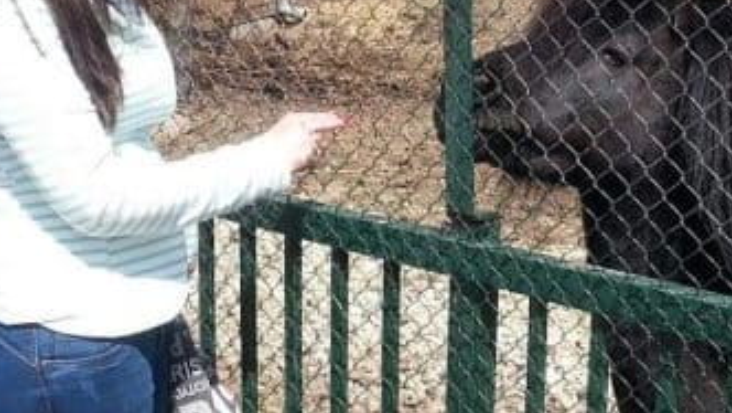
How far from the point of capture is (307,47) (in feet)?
29.2

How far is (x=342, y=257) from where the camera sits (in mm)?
2774

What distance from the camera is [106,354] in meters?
2.19

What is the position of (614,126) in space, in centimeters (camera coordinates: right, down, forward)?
(48, -15, 272)

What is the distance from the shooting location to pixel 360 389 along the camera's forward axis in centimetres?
519

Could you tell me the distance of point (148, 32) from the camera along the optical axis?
218 cm

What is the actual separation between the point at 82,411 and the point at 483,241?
0.76m

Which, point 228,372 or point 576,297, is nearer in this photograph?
point 576,297

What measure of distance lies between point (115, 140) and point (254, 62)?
4.85 meters

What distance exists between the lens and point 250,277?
2.92 meters

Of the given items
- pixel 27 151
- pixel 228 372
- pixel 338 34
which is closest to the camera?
pixel 27 151

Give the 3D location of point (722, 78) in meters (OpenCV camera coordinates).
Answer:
(0.67, -0.24, 2.63)

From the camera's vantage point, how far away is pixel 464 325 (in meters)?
2.57

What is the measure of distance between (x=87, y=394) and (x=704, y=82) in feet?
4.15

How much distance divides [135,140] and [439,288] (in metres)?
4.04

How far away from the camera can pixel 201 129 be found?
5.00 m

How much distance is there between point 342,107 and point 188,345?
3.82 meters

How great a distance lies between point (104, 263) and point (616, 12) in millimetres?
1157

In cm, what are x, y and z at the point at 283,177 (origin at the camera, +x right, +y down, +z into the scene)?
(-13, -4, 220)

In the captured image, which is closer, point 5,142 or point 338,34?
point 5,142

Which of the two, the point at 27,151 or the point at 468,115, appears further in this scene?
the point at 468,115

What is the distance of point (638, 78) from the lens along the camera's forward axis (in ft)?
8.94

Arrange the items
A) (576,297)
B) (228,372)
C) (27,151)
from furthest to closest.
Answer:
1. (228,372)
2. (576,297)
3. (27,151)
